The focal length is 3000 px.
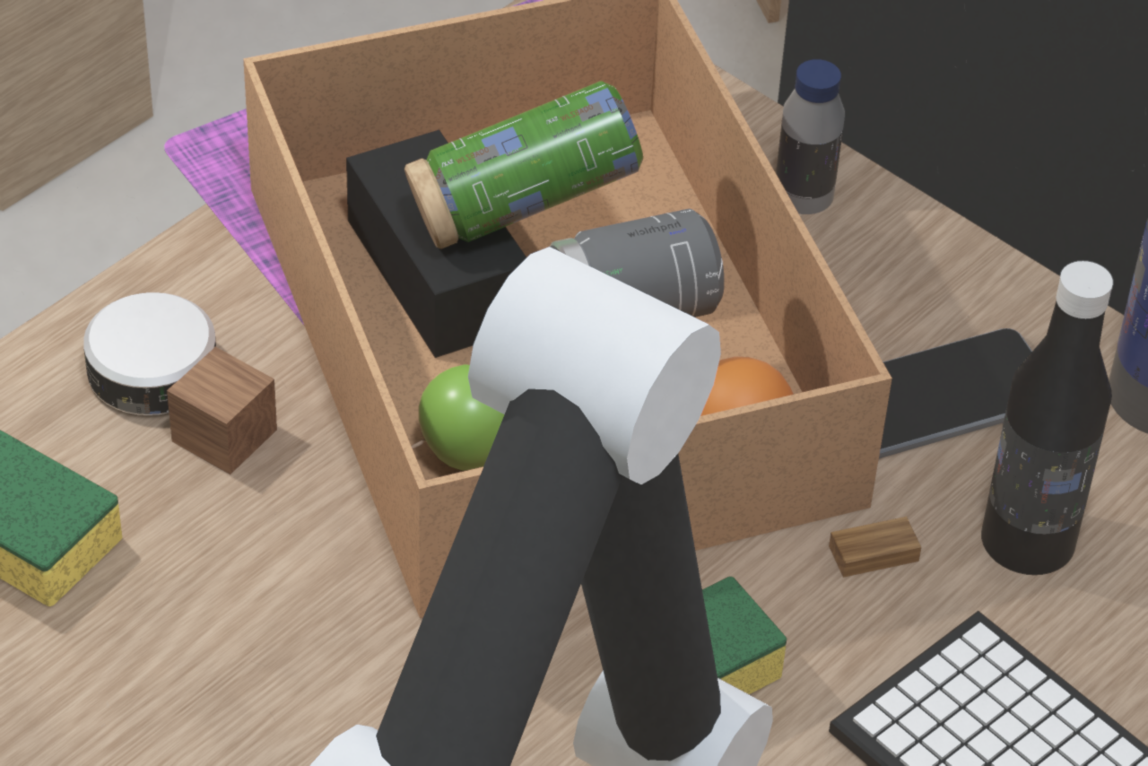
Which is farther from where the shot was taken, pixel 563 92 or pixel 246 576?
pixel 563 92

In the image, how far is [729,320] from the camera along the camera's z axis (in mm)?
2016

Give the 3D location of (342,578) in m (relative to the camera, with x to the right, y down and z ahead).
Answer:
(-0.143, 0.121, 1.856)

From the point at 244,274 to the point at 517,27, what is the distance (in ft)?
0.828

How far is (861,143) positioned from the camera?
263.4 centimetres

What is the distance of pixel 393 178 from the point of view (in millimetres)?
2011

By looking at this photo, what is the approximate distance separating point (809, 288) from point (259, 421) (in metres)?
0.361

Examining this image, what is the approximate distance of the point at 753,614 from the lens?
179.8 centimetres

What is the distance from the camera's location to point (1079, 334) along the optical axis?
1741 millimetres

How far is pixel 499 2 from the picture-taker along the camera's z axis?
3.689 m

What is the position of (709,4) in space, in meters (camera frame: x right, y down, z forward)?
(0.168, -0.468, 3.701)

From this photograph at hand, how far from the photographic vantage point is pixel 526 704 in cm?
126.3

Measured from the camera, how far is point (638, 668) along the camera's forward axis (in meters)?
1.520

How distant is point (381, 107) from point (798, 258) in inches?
13.09

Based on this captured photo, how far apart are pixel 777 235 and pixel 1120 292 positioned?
2.099 feet

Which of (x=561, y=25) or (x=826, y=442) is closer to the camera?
(x=826, y=442)

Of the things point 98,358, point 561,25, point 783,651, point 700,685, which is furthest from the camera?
point 561,25
